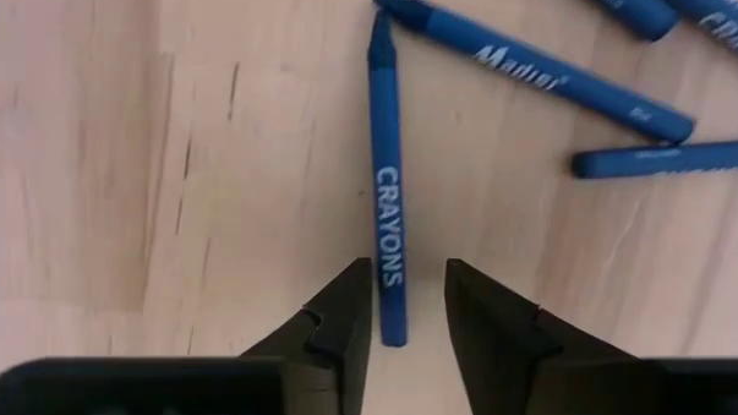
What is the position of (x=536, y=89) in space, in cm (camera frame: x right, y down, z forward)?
(4.4, -3.1, 10.3)

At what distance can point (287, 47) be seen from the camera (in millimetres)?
100

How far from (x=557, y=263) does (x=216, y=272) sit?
0.095m

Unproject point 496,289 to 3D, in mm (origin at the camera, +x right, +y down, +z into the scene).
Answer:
(27, 18, 84)

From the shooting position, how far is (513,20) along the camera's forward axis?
0.100 metres

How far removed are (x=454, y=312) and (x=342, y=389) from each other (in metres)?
0.044

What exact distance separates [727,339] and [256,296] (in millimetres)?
139

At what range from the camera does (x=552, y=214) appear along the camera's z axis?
10.9 centimetres

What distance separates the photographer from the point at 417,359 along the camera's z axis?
0.377 ft

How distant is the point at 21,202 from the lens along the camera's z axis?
10.6cm

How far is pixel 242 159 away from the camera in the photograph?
0.105 m

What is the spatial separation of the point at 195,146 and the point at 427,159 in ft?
0.201

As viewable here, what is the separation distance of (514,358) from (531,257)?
0.051 m

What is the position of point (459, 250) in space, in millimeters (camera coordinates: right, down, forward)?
(25, 12, 110)

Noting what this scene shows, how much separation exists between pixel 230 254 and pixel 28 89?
0.214 feet

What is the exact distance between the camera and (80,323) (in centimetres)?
11.1

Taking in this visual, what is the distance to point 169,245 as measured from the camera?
4.26 inches

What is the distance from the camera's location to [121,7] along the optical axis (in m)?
0.098
